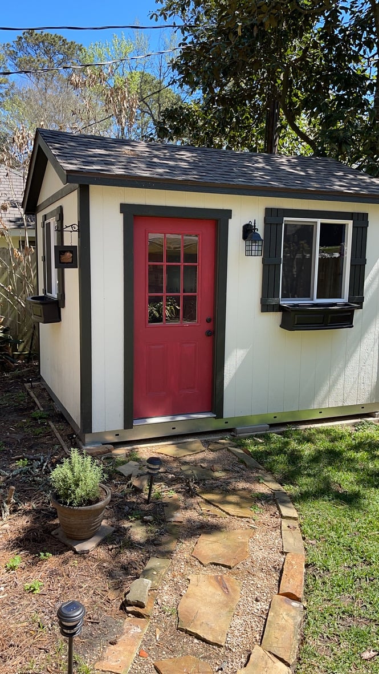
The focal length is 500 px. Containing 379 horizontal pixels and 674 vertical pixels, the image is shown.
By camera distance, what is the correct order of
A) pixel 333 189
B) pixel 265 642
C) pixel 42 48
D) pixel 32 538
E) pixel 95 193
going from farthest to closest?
pixel 42 48
pixel 333 189
pixel 95 193
pixel 32 538
pixel 265 642

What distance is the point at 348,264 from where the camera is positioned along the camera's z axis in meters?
5.72

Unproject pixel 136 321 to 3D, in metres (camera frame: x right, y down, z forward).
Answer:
(-0.53, -0.16, 4.96)

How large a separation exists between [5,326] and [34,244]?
250 centimetres

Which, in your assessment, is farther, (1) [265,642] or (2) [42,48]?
(2) [42,48]

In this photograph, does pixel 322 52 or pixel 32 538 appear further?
pixel 322 52

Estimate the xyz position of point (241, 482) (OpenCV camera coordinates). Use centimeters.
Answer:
(44, 123, 423)

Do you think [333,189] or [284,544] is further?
[333,189]

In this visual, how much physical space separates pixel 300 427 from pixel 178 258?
92.8 inches

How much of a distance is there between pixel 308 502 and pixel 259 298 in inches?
89.7

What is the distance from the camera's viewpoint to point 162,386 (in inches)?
203

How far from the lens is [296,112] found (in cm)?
1069

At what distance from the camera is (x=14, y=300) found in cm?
954

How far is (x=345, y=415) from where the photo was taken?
6.09m

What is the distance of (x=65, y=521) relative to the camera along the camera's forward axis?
3.17m

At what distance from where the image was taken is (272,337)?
5516mm

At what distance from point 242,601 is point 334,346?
365 centimetres

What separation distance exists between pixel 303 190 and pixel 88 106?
7.31m

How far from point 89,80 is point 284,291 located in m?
7.61

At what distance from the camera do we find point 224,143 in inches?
490

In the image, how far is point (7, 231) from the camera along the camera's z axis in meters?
8.98

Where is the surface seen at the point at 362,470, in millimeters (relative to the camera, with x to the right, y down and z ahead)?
(1554, 1199, 4492)

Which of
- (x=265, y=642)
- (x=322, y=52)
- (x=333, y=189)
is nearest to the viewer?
(x=265, y=642)
